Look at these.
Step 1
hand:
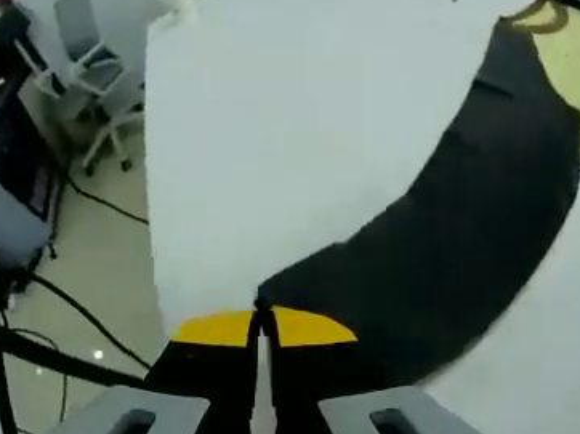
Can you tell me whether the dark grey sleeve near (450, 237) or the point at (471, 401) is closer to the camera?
the point at (471, 401)

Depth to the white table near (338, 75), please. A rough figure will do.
about 360 mm

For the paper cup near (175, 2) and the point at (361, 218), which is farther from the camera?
the paper cup near (175, 2)

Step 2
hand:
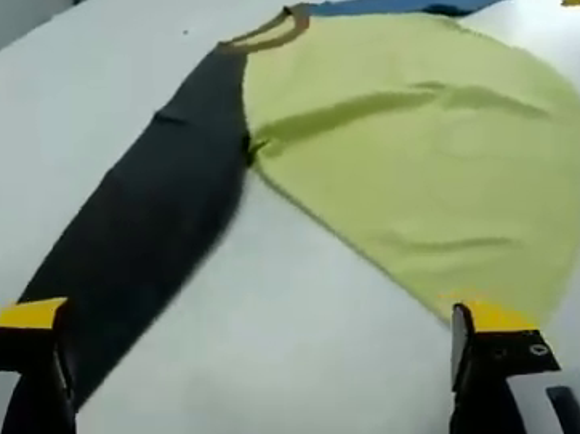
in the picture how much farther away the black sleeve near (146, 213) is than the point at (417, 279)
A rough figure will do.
about 43 mm

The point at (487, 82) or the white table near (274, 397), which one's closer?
the white table near (274, 397)

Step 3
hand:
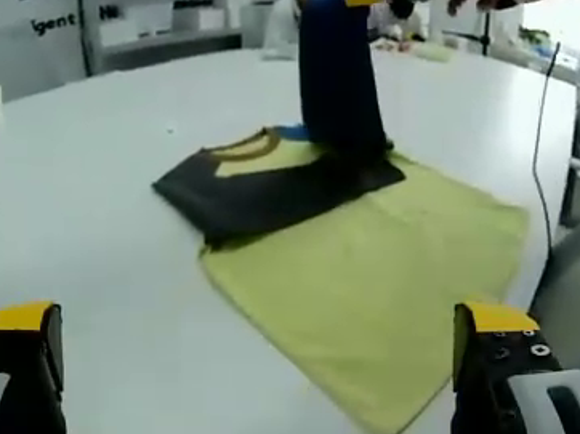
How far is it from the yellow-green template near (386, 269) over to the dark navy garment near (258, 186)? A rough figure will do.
about 194 mm

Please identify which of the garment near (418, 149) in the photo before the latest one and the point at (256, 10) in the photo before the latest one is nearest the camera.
the garment near (418, 149) in the photo before the latest one

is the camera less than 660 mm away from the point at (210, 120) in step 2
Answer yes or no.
yes

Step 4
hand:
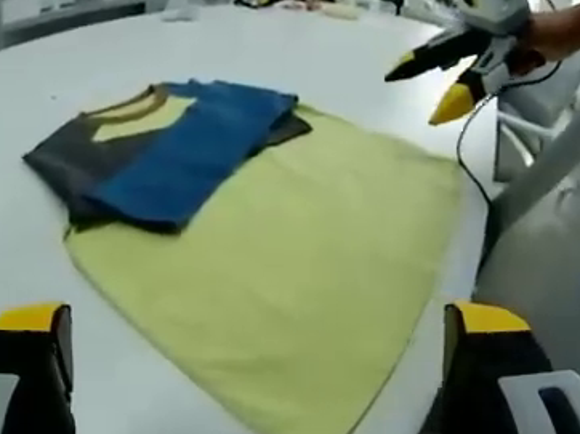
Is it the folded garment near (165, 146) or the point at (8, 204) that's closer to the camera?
the point at (8, 204)

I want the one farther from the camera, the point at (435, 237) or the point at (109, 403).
the point at (435, 237)

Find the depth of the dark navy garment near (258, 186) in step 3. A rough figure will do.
about 430 mm

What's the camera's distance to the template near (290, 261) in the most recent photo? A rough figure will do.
about 253 mm

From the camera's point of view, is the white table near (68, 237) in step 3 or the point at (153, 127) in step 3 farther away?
the point at (153, 127) in step 3

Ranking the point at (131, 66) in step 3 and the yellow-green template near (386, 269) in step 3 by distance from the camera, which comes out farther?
the point at (131, 66) in step 3

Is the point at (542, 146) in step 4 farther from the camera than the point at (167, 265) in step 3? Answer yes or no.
yes

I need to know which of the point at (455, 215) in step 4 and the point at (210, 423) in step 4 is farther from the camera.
the point at (455, 215) in step 4

